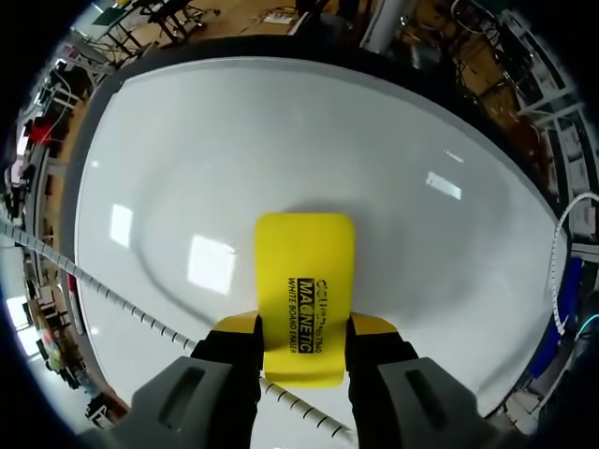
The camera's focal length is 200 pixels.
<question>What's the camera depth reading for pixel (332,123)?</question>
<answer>approx. 11.9 centimetres</answer>
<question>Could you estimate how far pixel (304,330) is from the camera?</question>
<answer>approx. 8.9 centimetres</answer>
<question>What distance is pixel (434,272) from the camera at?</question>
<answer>approx. 12.0 centimetres</answer>
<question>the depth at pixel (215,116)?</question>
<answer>approx. 12.2 centimetres</answer>
